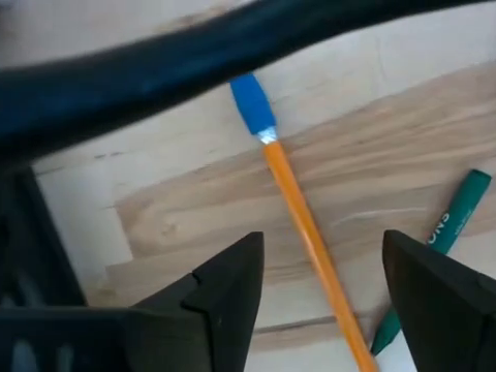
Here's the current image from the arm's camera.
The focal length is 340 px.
- Compared to the green pen near (x=454, y=218), is the orange pencil near (x=247, y=91) down or up on screen? Format: JSON
- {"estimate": "up"}
- The orange pencil near (x=247, y=91) stays put; if you carried the green pen near (x=454, y=218) there, would you move it right or left across the image? Format: JSON
- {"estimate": "left"}
